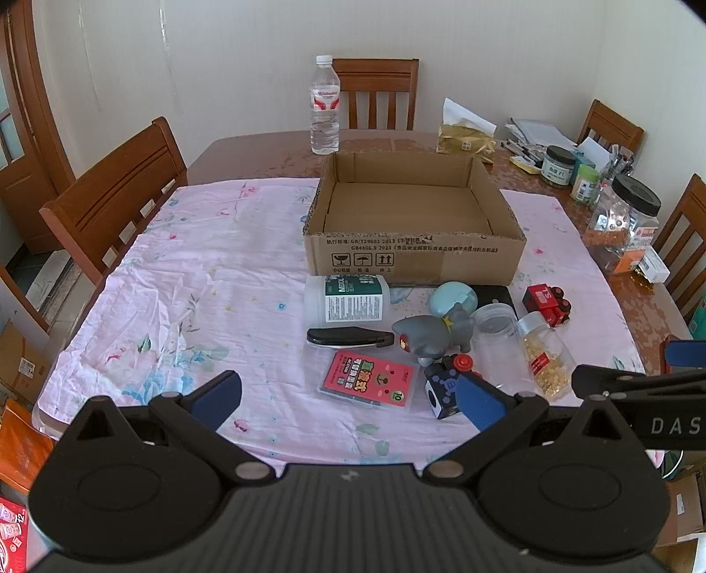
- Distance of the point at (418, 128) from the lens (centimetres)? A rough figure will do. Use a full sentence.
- The range from the camera to the point at (418, 128) is 134 centimetres.
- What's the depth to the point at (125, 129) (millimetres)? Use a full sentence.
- Seen from the camera, the point at (125, 129) lies at a depth of 1275 millimetres.
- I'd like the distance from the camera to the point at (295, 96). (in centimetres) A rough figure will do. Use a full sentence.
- The estimated depth of the point at (295, 96) from the camera is 124 centimetres.
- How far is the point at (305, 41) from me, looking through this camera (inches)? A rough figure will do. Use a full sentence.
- The point at (305, 41) appears at a camera distance of 41 inches.
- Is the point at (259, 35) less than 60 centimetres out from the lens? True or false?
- False.
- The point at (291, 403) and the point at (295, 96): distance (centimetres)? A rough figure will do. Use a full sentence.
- As the crow flies, the point at (291, 403) to the point at (295, 96) is 137 centimetres.
